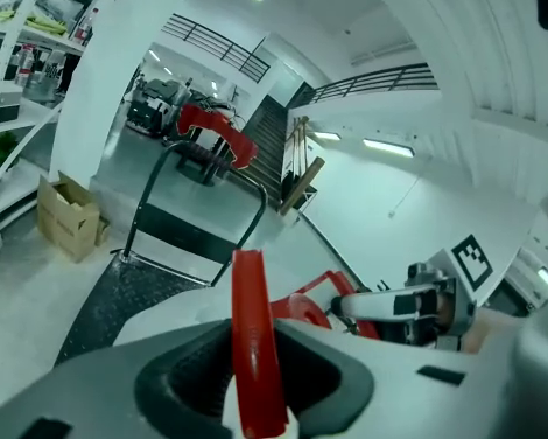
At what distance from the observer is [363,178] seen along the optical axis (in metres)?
3.768

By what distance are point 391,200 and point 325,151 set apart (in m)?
2.998

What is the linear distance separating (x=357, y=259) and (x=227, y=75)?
262.57 inches

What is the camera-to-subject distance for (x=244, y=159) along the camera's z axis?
6.201ft

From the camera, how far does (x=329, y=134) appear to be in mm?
4400

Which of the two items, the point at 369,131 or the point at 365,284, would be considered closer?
the point at 365,284

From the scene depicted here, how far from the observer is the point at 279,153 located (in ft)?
14.156

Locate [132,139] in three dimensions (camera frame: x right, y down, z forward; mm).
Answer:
(-1933, -1171, 1900)

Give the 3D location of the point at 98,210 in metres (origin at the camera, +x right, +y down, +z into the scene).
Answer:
(-0.902, -0.065, 0.655)

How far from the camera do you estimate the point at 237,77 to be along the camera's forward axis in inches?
200.81

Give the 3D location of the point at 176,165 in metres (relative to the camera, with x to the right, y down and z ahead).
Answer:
(-1.279, -0.749, 2.095)

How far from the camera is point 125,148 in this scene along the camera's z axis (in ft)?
5.241

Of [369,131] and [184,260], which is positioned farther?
[369,131]

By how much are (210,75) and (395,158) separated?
6549mm

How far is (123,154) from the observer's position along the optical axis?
1.471 m

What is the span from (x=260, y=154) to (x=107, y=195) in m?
3.320

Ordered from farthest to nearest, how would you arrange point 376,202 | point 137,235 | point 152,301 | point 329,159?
point 329,159 > point 376,202 > point 137,235 > point 152,301

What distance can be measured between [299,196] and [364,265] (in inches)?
66.59

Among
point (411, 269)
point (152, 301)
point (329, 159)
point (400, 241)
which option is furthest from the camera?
point (329, 159)

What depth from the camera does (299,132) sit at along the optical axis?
449.0cm

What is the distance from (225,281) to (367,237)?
9.061ft

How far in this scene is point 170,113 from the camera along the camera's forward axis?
100.41 inches

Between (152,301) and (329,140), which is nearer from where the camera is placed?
(152,301)
